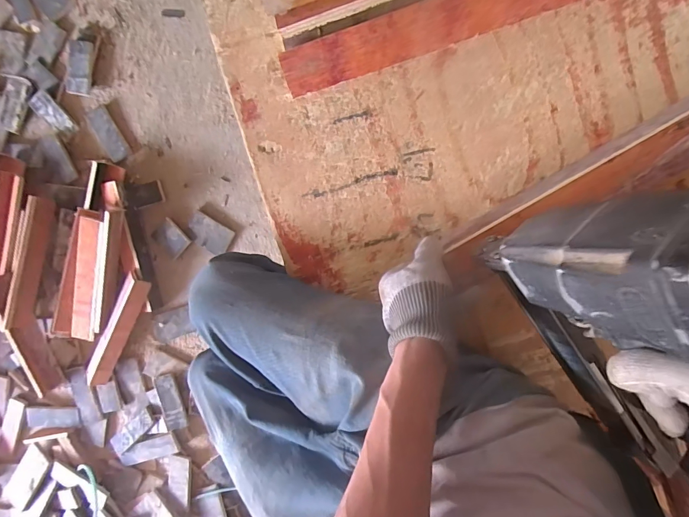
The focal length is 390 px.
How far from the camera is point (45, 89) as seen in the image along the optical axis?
1.086m

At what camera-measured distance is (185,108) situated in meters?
1.098

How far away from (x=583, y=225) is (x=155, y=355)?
124.6 centimetres

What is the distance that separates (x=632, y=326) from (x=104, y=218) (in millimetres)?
1156

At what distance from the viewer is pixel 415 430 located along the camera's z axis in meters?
0.309

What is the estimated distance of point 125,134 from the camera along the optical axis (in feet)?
3.676

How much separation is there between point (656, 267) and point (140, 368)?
4.345ft

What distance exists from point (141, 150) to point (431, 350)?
109.2cm

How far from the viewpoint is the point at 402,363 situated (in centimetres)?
32.3

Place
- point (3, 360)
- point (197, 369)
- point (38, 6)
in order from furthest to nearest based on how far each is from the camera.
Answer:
point (3, 360), point (38, 6), point (197, 369)

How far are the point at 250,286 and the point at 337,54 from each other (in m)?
0.272

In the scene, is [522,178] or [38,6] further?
[38,6]

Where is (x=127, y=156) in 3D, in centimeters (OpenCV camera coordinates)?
(-61.2, -28.7, 112.3)

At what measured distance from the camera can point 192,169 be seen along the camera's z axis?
44.50 inches

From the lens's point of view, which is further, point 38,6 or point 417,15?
point 38,6

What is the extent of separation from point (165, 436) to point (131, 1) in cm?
122.6

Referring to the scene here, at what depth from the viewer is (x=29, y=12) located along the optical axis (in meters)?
1.067

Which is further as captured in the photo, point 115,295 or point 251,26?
point 115,295

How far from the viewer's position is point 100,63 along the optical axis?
1.087 metres

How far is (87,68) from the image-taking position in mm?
1084

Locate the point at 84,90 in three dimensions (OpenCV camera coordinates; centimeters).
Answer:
(-70.5, -45.3, 108.6)

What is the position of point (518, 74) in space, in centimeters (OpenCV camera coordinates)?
(19.1, -20.1, 43.9)

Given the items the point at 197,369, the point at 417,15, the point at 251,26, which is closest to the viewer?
the point at 417,15
